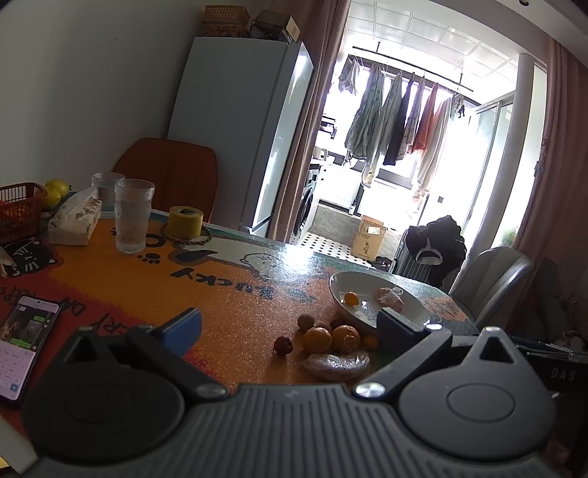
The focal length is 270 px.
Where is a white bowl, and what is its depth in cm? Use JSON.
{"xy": [364, 284], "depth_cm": 54.5}
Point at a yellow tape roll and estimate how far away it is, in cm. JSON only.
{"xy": [184, 223], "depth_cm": 55.7}
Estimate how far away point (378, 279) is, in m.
0.55
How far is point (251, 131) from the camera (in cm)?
105.5
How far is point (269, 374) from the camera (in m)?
0.29
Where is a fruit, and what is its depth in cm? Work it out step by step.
Pixel: (317, 339)
Edge pixels: (302, 341), (331, 339)
Size in the image = √((331 − 302)² + (341 − 339)²) = 29 px
True size ≈ 3.8 cm
Depth = focal length × true size ÷ size in the image = 270 × 3.8 ÷ 29 = 35.4 cm
